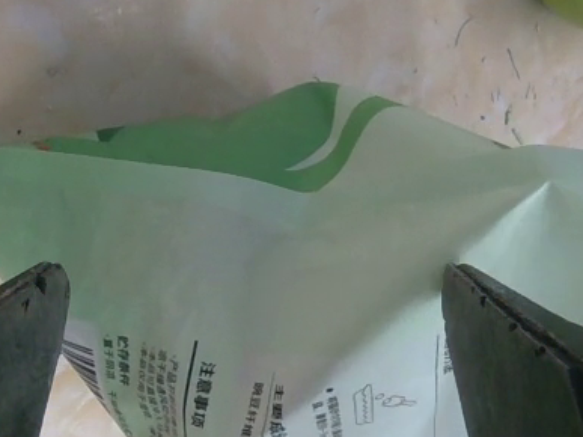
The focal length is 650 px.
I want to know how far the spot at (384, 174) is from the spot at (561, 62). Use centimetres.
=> roughly 30.4 centimetres
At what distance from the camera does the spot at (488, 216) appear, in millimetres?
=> roughly 164 millimetres
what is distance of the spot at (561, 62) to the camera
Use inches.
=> roughly 17.0 inches
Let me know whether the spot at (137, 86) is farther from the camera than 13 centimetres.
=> yes
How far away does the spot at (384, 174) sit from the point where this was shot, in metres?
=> roughly 0.184 metres
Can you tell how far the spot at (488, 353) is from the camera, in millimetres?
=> roughly 124 millimetres
